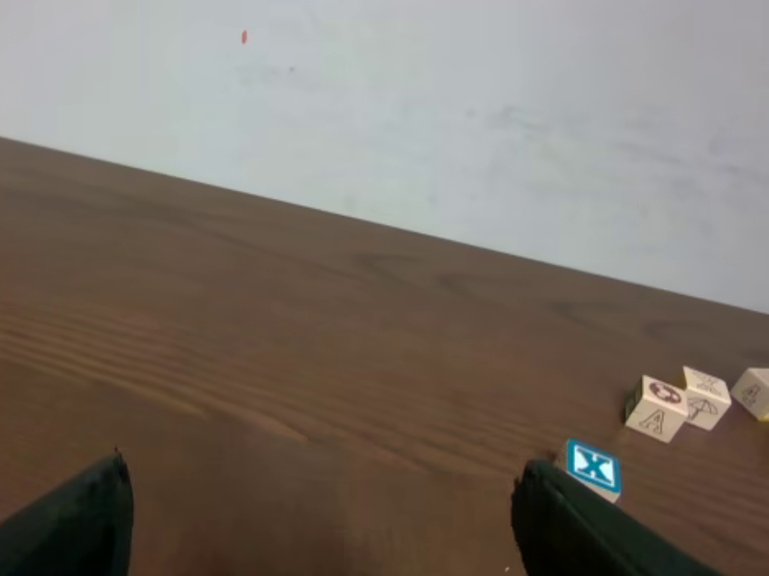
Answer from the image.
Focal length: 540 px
Q1. Which way does the blue-faced cube @ (x=593, y=466) travel if it's shoved inward, toward the photo's middle, right or left?
A1. left

Q2. If the camera image were mistakenly flipped horizontally, would the block @ (x=656, y=408) appear to the left or right of the gripper?
A2. left

Q3. Starting from the middle of the photo, should the arm slide left or right to avoid the blue-faced cube @ (x=593, y=466)?
A3. left

Q4. Pushing it away from the image centre, which direction does the block @ (x=656, y=408) go: right or left?
A4. right

